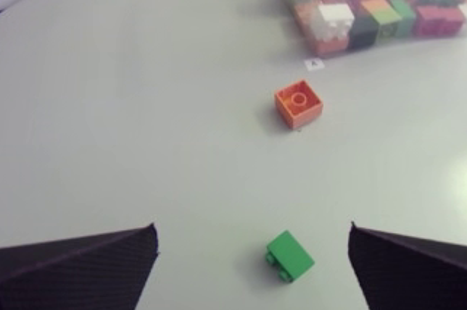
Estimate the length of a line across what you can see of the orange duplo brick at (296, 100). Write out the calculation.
Real size ~ 3.9 cm
Opposite edges: (289, 85), (308, 123)
Apparent size = sqrt((308 - 289)**2 + (123 - 85)**2) = 42 px
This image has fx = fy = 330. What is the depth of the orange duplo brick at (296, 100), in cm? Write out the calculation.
Distance from the camera = focal length * real size / apparent size = 330 * 3.9 / 42 = 30.6 cm
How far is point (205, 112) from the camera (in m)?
0.312
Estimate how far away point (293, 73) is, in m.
0.325
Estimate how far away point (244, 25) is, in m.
0.362
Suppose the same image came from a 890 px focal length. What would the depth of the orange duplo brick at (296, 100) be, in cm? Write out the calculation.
Distance from the camera = focal length * real size / apparent size = 890 * 3.9 / 42 = 82.6 cm
